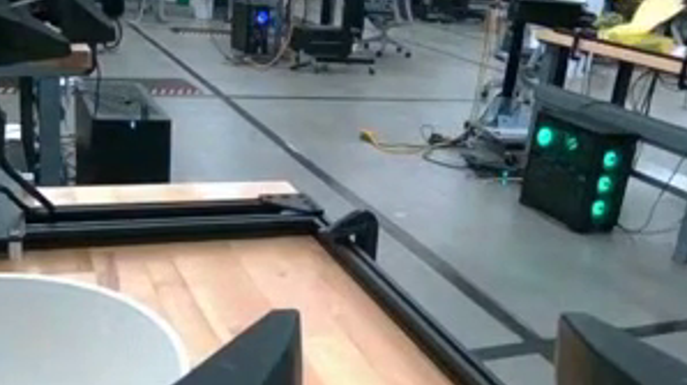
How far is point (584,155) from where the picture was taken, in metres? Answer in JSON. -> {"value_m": 3.328}
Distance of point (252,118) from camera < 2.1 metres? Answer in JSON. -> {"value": false}
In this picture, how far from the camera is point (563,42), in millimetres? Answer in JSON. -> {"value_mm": 3386}
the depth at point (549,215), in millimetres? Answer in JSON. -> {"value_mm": 3521}
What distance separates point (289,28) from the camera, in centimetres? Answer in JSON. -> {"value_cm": 575.9}
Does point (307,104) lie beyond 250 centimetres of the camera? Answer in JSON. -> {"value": true}
